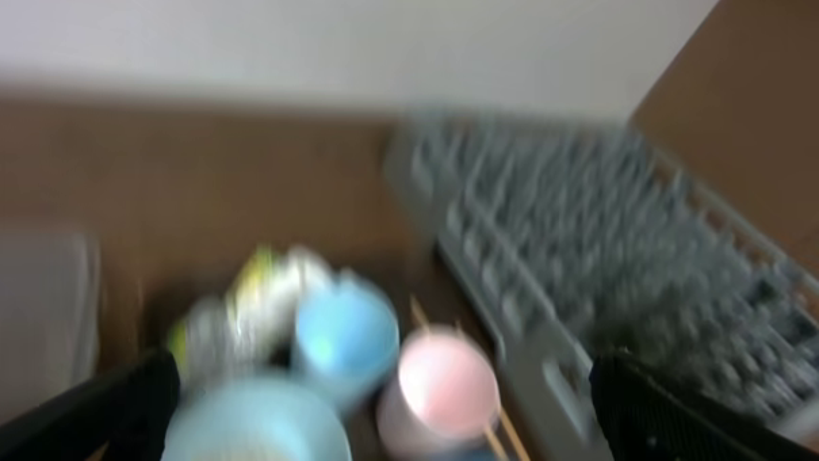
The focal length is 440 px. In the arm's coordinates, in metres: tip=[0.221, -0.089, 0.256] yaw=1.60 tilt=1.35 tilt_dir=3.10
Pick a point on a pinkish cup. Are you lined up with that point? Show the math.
Pinkish cup: at (437, 411)
Where the gripper would land if it went straight down: below the image
Error right in the image ≈ 0.105 m
Error up in the image ≈ 0.103 m
Image right, in the arm's axes = (cos(yaw), sin(yaw)) = (cos(1.60), sin(1.60)) = (-0.029, 1.000)
Image up, in the arm's axes = (-sin(yaw), cos(yaw)) = (-1.000, -0.029)
Move = error right · image right + error up · image up = 0.105 · (-0.029, 1.000) + 0.103 · (-1.000, -0.029) = (-0.106, 0.102) m
Target = tip + move = (0.221, -0.089) + (-0.106, 0.102) = (0.115, 0.013) m
Length of the move = √((-0.106)² + 0.102²) = 0.147 m
Lined up (within 0.02 m)? 0.147 ≥ 0.02, so no
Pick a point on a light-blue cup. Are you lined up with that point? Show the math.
Light-blue cup: at (348, 339)
Where the gripper would land if it went straight down: below the image
Error right in the image ≈ 0.038 m
Error up in the image ≈ 0.157 m
Image right, in the arm's axes = (cos(yaw), sin(yaw)) = (cos(1.60), sin(1.60)) = (-0.029, 1.000)
Image up, in the arm's axes = (-sin(yaw), cos(yaw)) = (-1.000, -0.029)
Move = error right · image right + error up · image up = 0.038 · (-0.029, 1.000) + 0.157 · (-1.000, -0.029) = (-0.158, 0.033) m
Target = tip + move = (0.221, -0.089) + (-0.158, 0.033) = (0.063, -0.056) m
Length of the move = √((-0.158)² + 0.033²) = 0.161 m
Lined up (within 0.02 m)? 0.161 ≥ 0.02, so no
